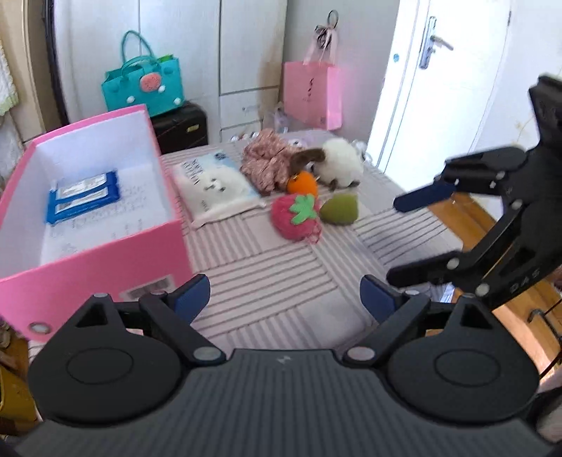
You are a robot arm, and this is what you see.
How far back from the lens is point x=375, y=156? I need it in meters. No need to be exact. The depth is 0.98 m.
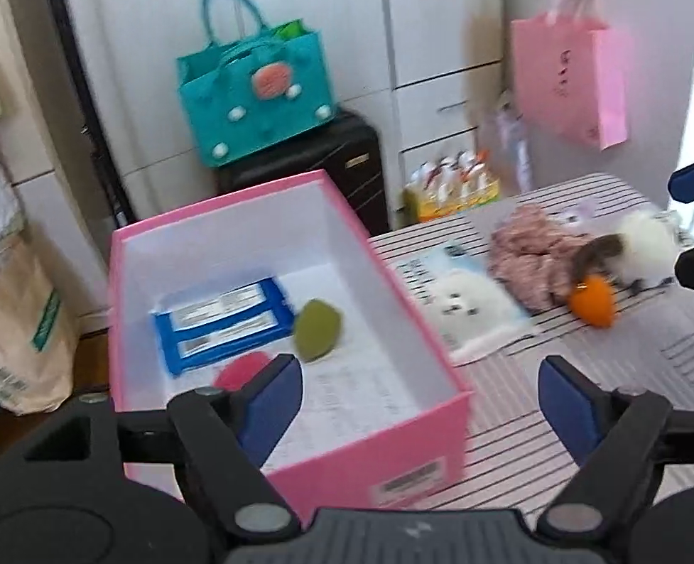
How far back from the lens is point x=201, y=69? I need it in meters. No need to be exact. The depth is 0.98 m.
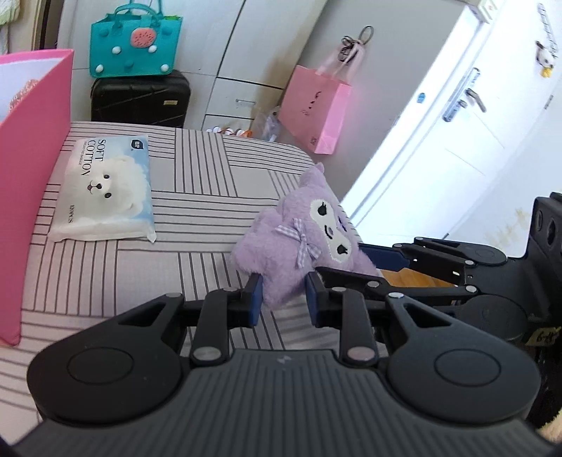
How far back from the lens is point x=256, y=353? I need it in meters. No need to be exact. The depth is 0.06 m.
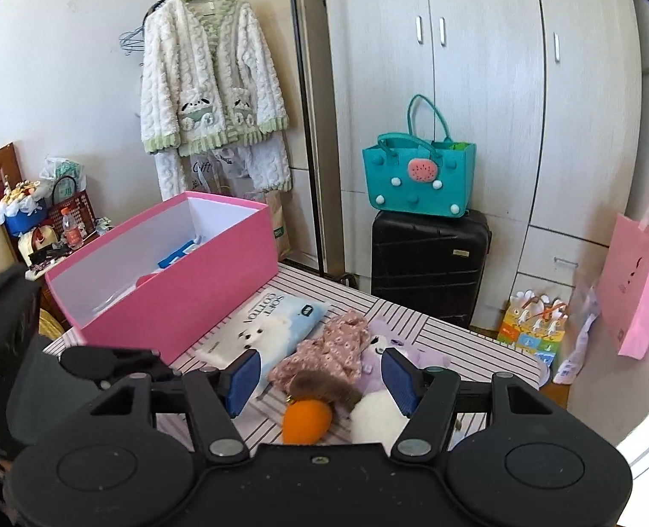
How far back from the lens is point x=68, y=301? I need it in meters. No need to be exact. The depth is 0.36 m.
